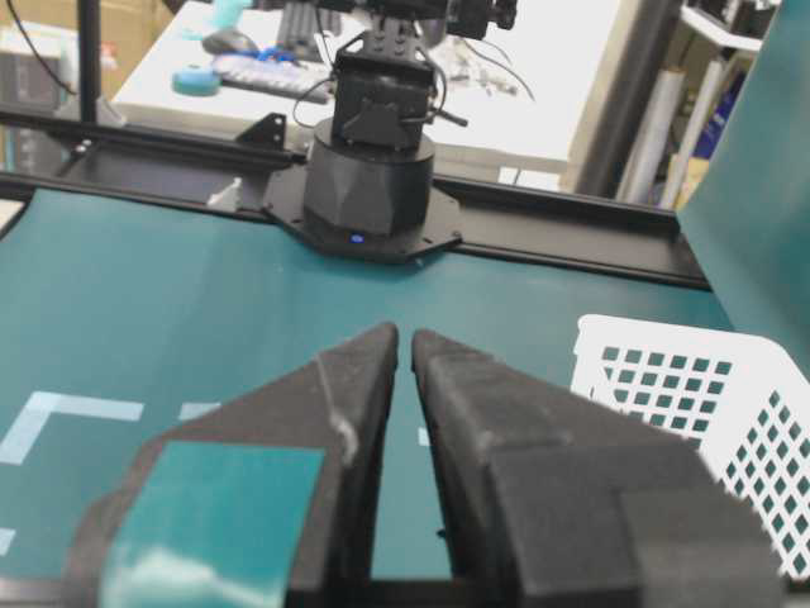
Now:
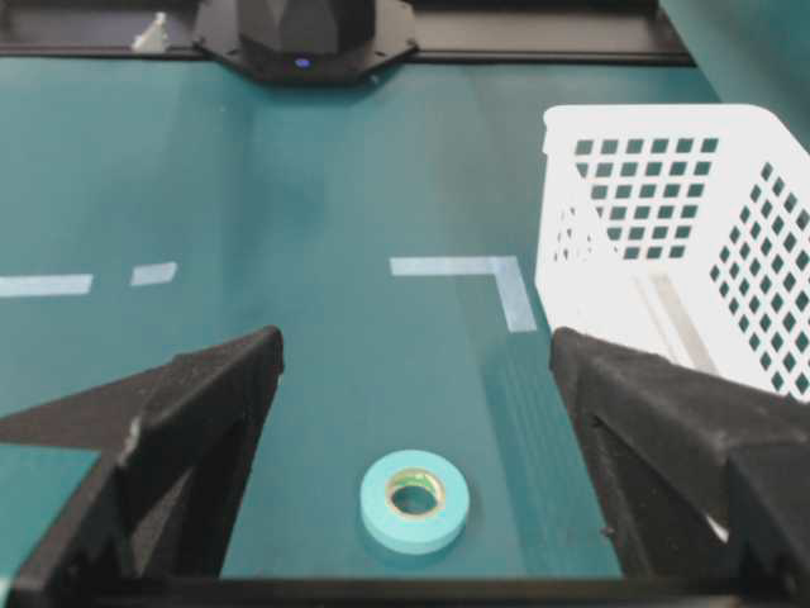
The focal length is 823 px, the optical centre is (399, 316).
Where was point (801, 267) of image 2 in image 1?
[802, 493]
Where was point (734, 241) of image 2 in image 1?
[741, 459]
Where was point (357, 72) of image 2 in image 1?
[405, 254]
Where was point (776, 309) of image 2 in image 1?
[777, 529]
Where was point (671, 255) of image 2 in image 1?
hidden
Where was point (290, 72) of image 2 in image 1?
[345, 245]
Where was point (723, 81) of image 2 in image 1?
[737, 310]
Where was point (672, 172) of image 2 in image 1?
[688, 388]
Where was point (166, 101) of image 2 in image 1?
[230, 255]
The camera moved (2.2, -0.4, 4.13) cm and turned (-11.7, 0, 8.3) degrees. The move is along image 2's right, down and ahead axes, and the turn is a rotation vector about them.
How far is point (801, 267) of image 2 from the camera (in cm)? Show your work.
In image 1: (802, 493)
Lens distortion: small
With the camera's turn undone = (802, 493) rotated by (11.7, 0, -8.3) degrees = (805, 264)
Disparity in x = 805 - 801 = 4 px, too small to triangulate
Depth ~ 45.6 cm
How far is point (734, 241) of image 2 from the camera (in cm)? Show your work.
In image 1: (741, 459)
Lens distortion: small
With the camera's turn undone = (741, 459) rotated by (11.7, 0, -8.3) degrees = (743, 240)
Disparity in x = 743 - 734 = 9 px, too small to triangulate
Depth ~ 57.1 cm
